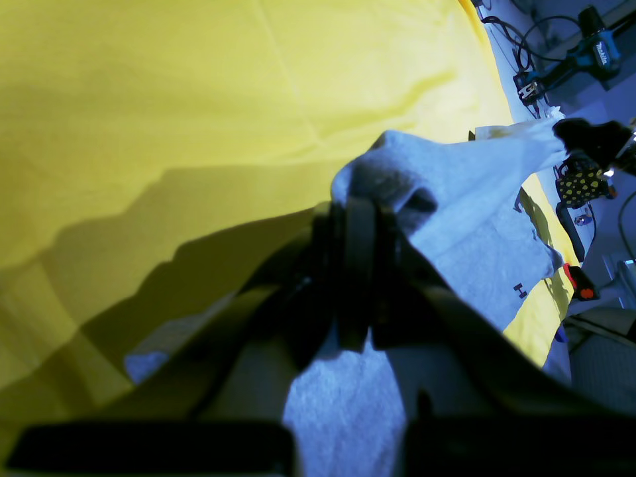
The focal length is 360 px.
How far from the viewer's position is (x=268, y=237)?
24.1cm

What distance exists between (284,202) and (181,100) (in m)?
0.089

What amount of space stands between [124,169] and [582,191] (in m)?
1.044

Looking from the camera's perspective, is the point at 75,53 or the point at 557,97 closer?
the point at 75,53

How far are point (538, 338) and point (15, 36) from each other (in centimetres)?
65.6

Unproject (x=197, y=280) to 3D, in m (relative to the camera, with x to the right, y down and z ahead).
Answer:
(-0.066, 0.023, 0.204)

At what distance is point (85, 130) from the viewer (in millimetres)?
188

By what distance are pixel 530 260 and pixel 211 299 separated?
0.493 m

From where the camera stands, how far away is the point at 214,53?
254 millimetres

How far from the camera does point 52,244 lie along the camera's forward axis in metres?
0.168

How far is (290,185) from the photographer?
268 mm

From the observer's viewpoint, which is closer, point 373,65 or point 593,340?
point 373,65

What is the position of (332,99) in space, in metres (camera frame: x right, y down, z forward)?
(0.014, -0.127, 0.330)

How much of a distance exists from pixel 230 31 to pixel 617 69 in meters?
1.039

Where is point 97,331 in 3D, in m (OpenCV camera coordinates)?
(-0.099, 0.042, 0.170)

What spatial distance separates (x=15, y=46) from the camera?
0.584ft

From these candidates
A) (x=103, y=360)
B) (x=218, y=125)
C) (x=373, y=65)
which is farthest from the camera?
(x=373, y=65)

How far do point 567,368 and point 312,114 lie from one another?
157.2cm

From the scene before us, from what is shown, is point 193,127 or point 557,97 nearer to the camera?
point 193,127

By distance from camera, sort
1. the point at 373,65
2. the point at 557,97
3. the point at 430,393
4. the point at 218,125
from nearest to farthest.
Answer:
the point at 430,393
the point at 218,125
the point at 373,65
the point at 557,97

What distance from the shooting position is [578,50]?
885 millimetres

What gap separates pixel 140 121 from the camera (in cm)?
20.7

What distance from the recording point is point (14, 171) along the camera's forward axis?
0.166m
